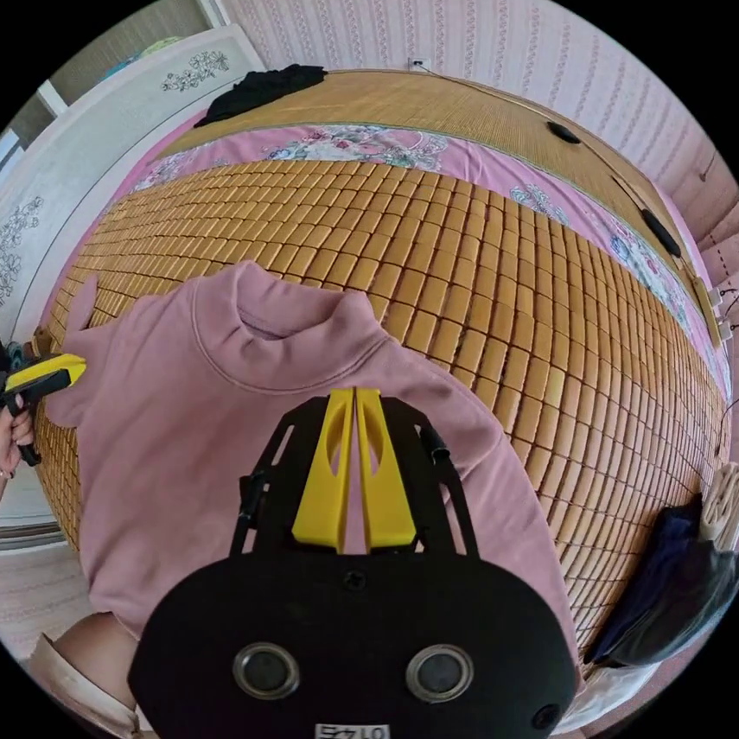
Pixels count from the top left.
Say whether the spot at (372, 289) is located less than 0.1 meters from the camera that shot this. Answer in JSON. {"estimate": false}
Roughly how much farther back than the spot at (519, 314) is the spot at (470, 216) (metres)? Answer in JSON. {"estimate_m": 0.041}
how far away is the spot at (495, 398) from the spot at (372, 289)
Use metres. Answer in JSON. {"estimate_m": 0.164}
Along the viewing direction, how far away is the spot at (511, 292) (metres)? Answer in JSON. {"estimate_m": 0.245}
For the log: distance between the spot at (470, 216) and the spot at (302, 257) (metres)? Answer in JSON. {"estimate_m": 0.225}
